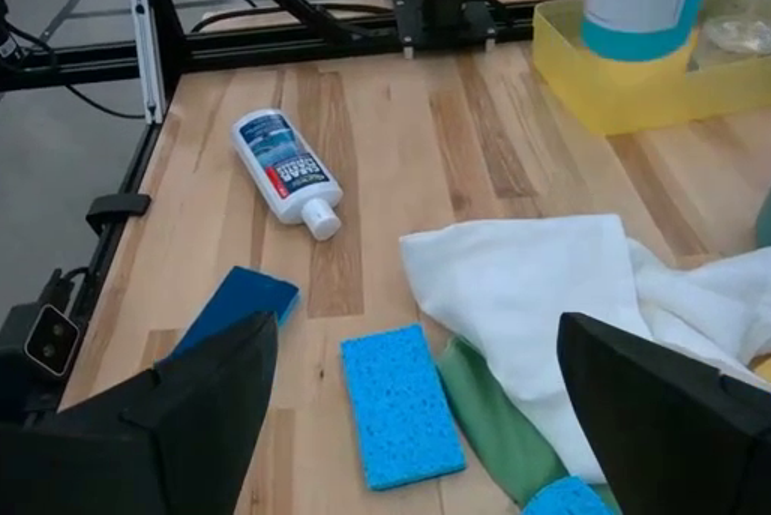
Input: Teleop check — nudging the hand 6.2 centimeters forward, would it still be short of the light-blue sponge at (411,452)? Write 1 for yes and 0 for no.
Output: 1
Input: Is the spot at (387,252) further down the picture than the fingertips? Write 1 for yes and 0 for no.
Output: 0.
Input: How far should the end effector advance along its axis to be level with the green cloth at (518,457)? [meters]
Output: 0.150 meters along the approach axis.
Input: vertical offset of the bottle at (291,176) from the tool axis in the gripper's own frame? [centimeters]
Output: The up/down offset of the bottle at (291,176) from the tool axis, in the gripper frame, is 4.3 centimeters down.
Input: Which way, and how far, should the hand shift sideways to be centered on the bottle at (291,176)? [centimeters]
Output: Approximately 8.9 centimeters to the left.
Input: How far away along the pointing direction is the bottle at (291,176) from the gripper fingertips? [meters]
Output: The bottle at (291,176): 0.357 meters.
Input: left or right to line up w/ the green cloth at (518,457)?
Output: From what I can see, right.
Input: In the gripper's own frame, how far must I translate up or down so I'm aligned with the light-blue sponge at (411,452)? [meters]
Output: It's 0.174 meters down.
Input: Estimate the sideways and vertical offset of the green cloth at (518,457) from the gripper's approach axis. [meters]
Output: Move the gripper 0.082 meters to the right and 0.180 meters down.
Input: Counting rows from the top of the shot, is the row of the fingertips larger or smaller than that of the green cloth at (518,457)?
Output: The row number is smaller for the fingertips.
